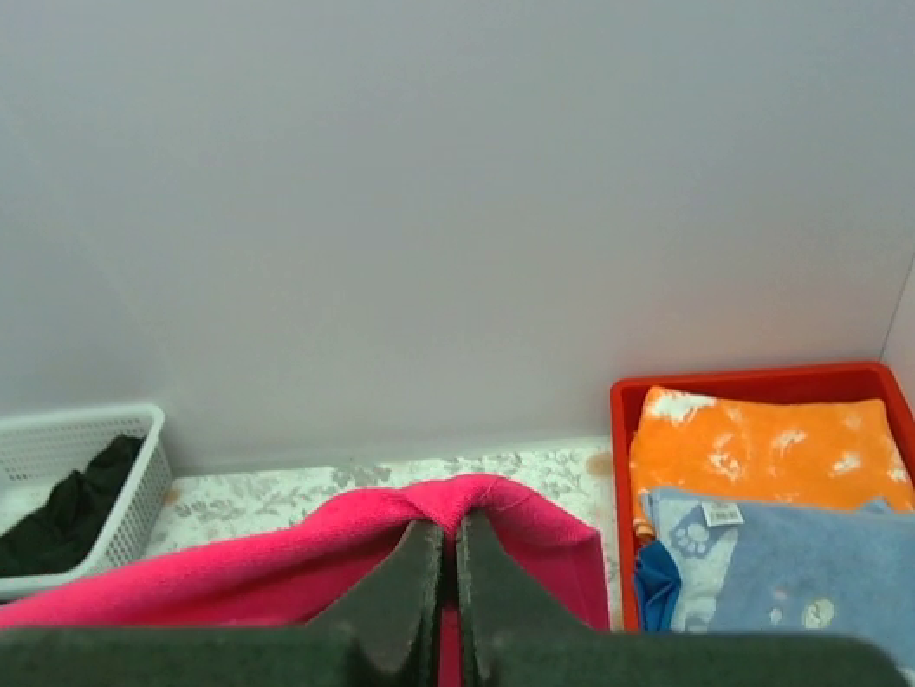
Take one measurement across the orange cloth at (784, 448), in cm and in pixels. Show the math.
True size ≈ 25.7 cm
Endpoints: (629, 463), (891, 438)
Size in the image = √((891 − 629)² + (463 − 438)²) = 263 px
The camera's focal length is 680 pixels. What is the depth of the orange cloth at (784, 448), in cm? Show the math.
Depth = focal length × true size / size in the image = 680 × 25.7 / 263 = 66.4 cm
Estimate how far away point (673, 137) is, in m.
0.580
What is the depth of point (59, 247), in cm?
71.6
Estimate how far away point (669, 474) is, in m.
0.711
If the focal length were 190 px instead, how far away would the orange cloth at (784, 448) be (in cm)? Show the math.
Depth = focal length × true size / size in the image = 190 × 25.7 / 263 = 18.6 cm
